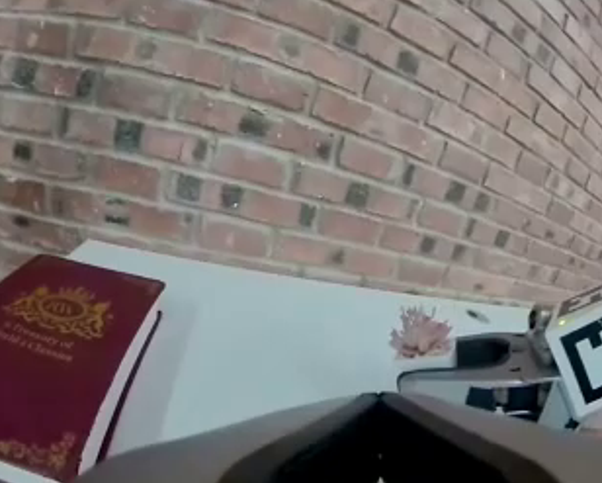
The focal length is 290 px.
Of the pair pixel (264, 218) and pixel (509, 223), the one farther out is pixel (509, 223).
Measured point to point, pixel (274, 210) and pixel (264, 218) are 2.0cm apart.
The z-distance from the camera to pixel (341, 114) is 43.9cm.
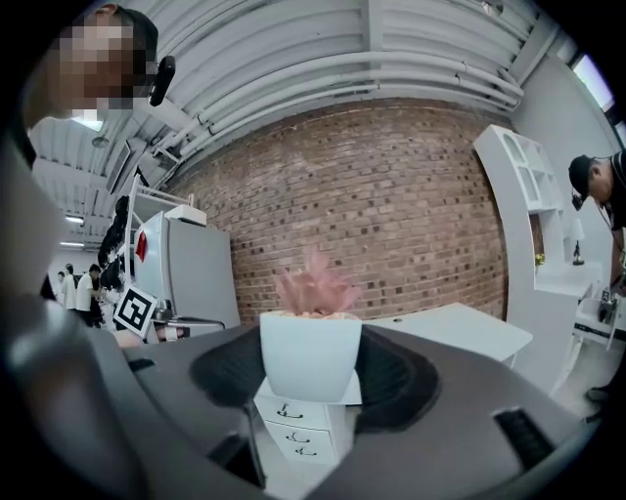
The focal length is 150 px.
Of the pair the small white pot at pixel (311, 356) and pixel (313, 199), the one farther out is pixel (313, 199).
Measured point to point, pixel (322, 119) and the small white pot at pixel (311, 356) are 154.7cm apart.
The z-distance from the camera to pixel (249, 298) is 108.2cm.
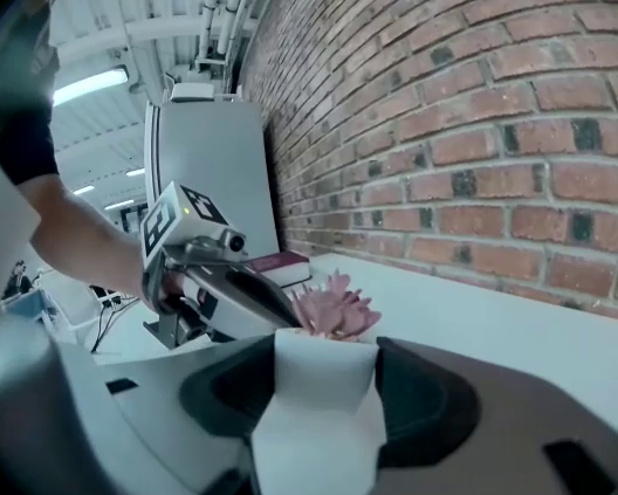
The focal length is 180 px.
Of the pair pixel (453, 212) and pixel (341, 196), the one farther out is pixel (341, 196).
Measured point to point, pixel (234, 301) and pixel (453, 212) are 32.7cm apart.
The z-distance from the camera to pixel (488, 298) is 17.7cm.
